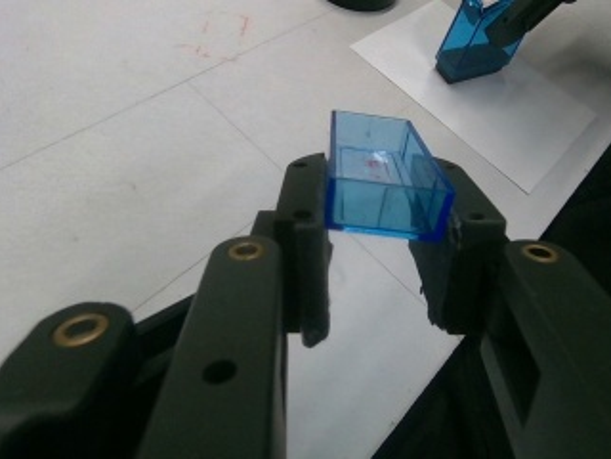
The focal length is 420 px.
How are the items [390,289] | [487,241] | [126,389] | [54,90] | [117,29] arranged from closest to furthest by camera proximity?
[126,389]
[487,241]
[390,289]
[54,90]
[117,29]

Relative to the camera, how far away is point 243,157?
21.8 cm

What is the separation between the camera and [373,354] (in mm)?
178

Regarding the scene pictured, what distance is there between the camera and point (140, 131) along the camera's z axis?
0.218 metres

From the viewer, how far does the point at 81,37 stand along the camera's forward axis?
243mm

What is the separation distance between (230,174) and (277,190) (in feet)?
0.082

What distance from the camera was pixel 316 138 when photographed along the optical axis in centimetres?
23.1

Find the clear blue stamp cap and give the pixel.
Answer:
[380, 176]

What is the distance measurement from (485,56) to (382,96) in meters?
0.074

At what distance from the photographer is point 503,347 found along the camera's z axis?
0.079 m

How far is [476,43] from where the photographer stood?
0.793 feet

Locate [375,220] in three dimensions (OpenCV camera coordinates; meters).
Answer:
(0.016, -0.002, 0.093)

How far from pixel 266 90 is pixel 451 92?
0.394ft

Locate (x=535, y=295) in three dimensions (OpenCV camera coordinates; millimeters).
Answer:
(38, 11, 65)

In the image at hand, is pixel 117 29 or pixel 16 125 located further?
pixel 117 29

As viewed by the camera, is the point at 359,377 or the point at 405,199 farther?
the point at 359,377

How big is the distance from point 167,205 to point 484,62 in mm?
215

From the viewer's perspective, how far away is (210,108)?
0.231m
